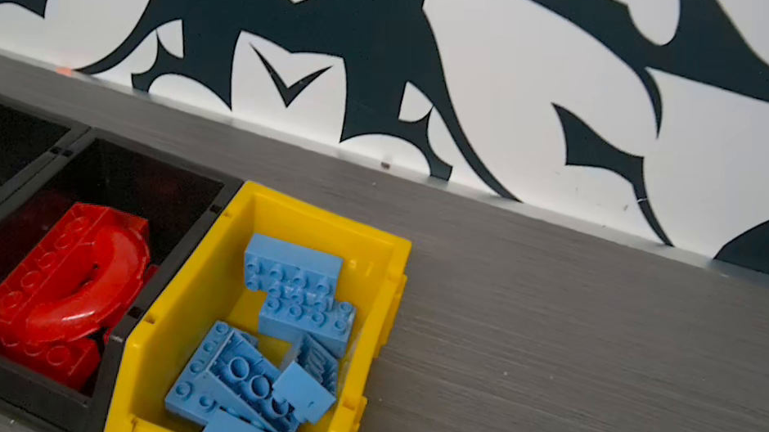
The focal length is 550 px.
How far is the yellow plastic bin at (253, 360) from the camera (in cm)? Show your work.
Real size ≈ 12.4 cm
Edge pixels: (142, 319), (365, 403)
Size in pixels = √((365 − 142)² + (403 − 319)²) = 238 px
Depth = focal length × real size / size in pixels = 550 × 12.4 / 238 = 28.7 cm
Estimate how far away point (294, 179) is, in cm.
51.3
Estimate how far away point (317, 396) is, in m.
0.305
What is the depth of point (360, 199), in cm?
50.7
